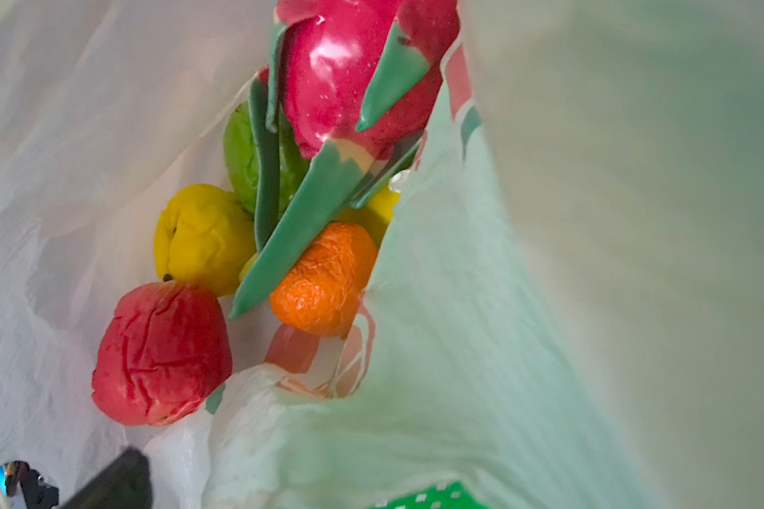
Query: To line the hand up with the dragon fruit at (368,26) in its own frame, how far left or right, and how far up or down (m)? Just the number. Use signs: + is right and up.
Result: [-0.007, 0.060]
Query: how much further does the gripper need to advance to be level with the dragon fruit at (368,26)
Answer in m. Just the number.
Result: 0.131
